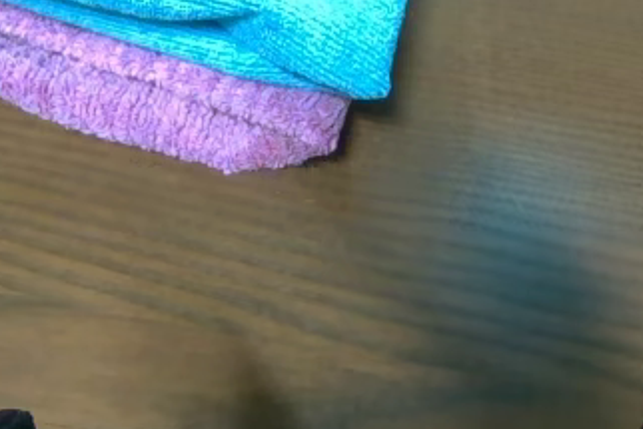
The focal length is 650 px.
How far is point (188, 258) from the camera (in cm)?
20.5
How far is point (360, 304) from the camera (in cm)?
19.6
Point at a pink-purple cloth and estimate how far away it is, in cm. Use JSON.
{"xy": [150, 100], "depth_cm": 21.5}
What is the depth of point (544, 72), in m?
0.24
